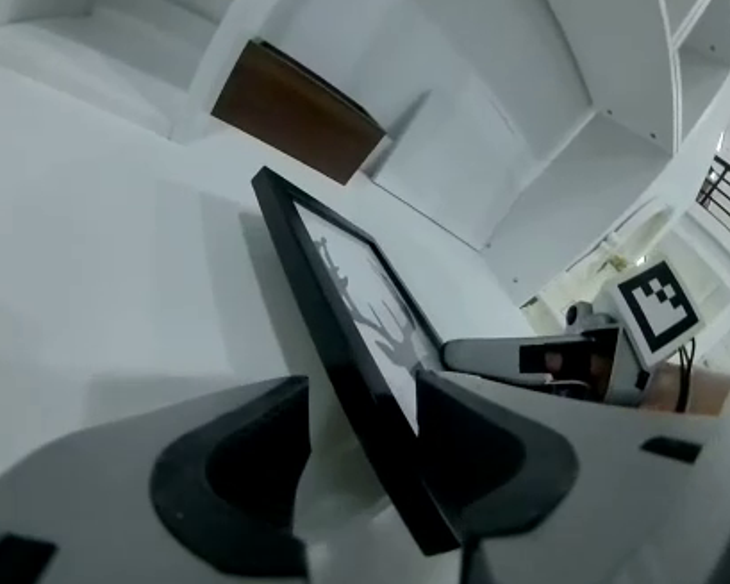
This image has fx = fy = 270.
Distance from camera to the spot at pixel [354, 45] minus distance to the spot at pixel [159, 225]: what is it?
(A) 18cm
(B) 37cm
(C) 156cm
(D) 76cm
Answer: A
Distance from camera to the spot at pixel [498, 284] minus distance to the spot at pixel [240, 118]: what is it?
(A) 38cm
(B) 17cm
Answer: A
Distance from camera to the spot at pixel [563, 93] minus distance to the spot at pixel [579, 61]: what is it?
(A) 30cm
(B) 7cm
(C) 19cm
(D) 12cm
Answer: B
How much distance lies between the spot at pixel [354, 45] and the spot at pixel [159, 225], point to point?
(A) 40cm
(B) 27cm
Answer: A
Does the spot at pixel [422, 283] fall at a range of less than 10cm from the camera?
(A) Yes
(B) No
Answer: B
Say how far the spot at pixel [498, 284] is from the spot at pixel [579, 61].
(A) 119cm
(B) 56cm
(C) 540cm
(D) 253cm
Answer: B
